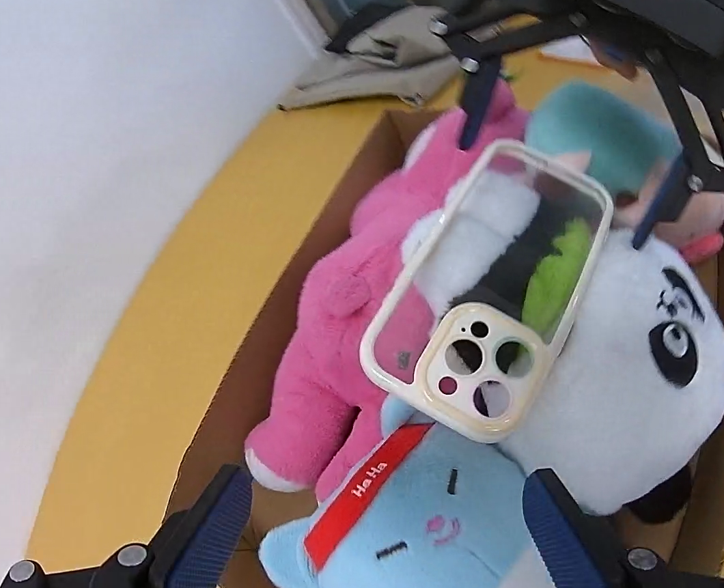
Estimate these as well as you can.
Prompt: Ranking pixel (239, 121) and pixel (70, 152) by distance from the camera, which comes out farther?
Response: pixel (239, 121)

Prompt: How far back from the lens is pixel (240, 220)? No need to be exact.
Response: 0.65 meters

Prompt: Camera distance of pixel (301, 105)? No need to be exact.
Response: 0.76 meters

